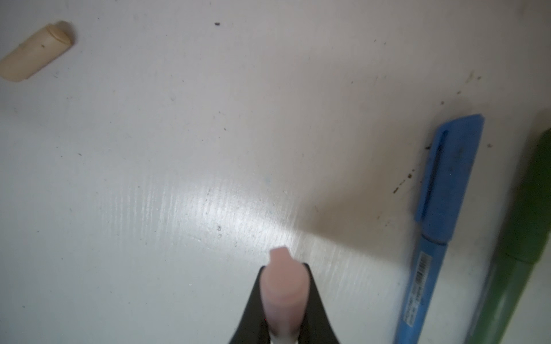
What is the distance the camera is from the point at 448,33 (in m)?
0.091

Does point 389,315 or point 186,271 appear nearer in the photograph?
point 389,315

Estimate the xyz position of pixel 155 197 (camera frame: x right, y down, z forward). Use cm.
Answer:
(-9.0, 2.0, 13.5)

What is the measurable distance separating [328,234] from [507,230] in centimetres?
8.8

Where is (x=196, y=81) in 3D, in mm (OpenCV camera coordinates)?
(-51, -48, 115)

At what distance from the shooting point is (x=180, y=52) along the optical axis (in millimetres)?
114

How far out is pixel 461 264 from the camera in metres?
0.108

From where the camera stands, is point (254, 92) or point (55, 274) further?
point (55, 274)

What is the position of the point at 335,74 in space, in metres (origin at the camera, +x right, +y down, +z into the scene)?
(0.028, -0.046, 0.102)

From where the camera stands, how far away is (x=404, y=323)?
0.113 m

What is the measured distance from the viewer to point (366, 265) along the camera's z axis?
0.117 m

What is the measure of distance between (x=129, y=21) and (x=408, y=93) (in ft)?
0.542

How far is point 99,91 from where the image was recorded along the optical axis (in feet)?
0.424

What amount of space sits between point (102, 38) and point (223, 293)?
7.01 inches

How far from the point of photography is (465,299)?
0.110m

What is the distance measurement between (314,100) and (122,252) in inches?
7.01

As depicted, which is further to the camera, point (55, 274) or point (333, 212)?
point (55, 274)

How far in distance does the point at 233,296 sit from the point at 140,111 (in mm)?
135

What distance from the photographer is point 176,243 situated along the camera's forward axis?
0.139 meters

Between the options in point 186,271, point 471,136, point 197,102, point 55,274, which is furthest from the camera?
point 55,274

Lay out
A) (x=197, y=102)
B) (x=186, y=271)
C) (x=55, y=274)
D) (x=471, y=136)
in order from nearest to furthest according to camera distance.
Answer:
(x=471, y=136) < (x=197, y=102) < (x=186, y=271) < (x=55, y=274)

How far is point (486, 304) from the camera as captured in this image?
10.3cm

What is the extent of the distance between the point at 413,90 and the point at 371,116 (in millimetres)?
22
